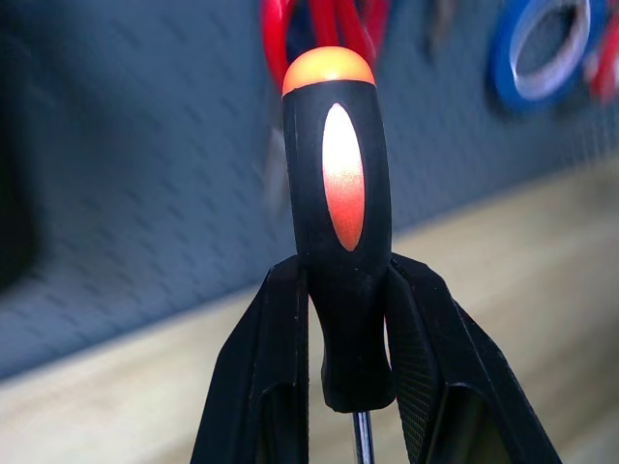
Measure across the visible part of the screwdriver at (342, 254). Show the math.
Physical span ~ 2.2 cm
Edge pixels: (300, 259), (389, 250)
Span in the image = sqrt((389 - 300)**2 + (259 - 250)**2) = 89 px
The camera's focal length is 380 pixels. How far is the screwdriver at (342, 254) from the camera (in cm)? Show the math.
Distance from the camera = focal length * physical span / span in the image = 380 * 2.2 / 89 = 9.4 cm
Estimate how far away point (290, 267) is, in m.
0.091
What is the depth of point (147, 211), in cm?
27.9
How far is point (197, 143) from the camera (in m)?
0.262
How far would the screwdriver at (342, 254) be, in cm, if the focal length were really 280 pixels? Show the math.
Distance from the camera = focal length * physical span / span in the image = 280 * 2.2 / 89 = 6.9 cm
